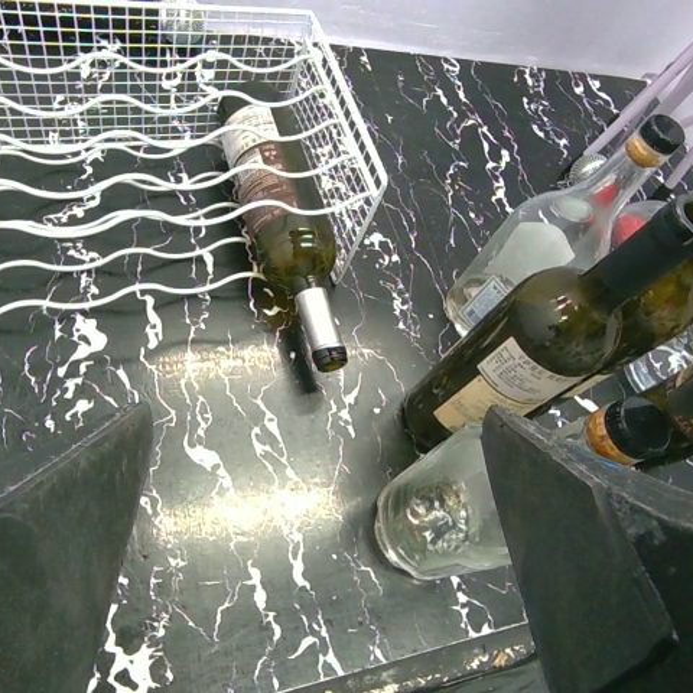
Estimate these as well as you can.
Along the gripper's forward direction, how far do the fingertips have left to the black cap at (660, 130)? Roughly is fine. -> 27 centimeters.
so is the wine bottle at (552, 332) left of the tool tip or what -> No.
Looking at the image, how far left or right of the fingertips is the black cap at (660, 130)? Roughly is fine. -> 23 centimeters to the right.
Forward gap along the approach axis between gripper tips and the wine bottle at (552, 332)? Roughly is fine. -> 15 centimeters.
